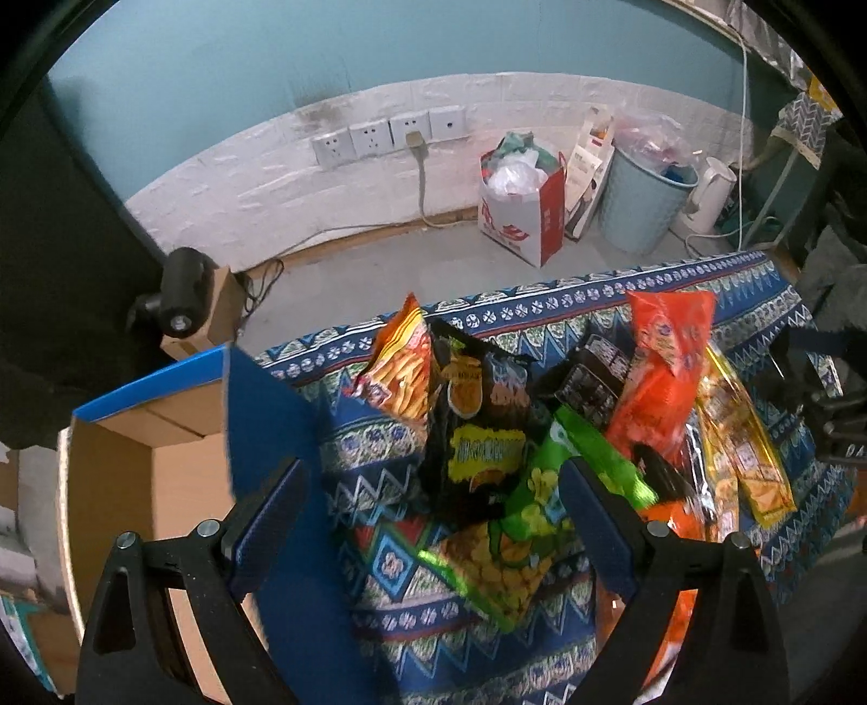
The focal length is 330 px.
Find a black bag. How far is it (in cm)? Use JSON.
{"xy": [477, 428], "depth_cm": 17.5}
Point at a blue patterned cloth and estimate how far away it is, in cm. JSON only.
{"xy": [374, 450], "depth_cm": 22.1}
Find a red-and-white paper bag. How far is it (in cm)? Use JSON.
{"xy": [520, 212], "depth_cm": 58.6}
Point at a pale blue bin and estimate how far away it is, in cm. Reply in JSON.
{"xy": [645, 200], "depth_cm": 58.9}
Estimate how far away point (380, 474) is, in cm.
21.4
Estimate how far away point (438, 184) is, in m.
0.731
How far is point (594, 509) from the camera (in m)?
0.080
